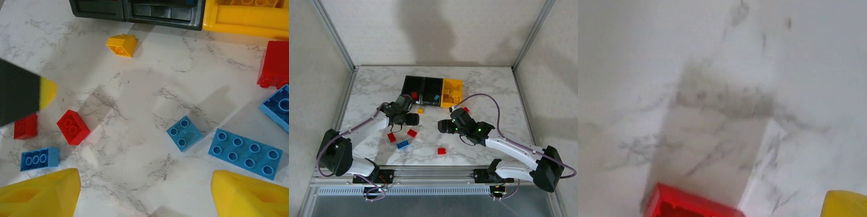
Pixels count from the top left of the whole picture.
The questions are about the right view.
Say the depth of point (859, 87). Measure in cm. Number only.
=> 19.4
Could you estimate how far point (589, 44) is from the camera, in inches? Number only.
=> 6.1
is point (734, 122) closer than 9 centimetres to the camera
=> no
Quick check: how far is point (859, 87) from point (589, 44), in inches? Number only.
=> 5.6
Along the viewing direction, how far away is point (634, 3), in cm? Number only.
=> 15.8
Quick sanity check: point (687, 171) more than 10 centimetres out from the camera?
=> yes
